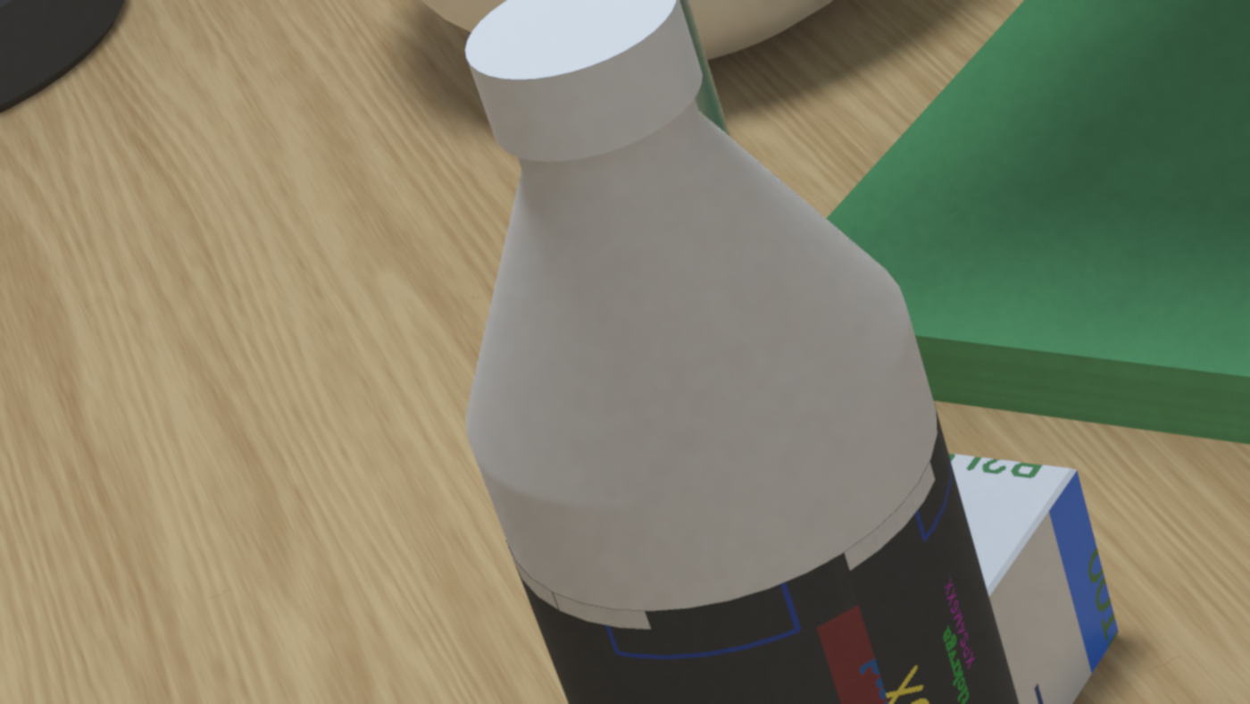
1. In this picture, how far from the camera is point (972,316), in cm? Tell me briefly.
Point (972,316) has a depth from the camera of 65 cm.
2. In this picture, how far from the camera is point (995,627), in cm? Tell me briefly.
Point (995,627) has a depth from the camera of 48 cm.
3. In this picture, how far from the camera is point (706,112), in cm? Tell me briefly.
Point (706,112) has a depth from the camera of 65 cm.
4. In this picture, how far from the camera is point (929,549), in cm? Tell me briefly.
Point (929,549) has a depth from the camera of 45 cm.
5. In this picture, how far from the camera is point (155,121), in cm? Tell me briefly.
Point (155,121) has a depth from the camera of 89 cm.
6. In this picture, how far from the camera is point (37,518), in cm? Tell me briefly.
Point (37,518) has a depth from the camera of 73 cm.
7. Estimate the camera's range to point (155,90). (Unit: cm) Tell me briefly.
Point (155,90) is at a depth of 91 cm.
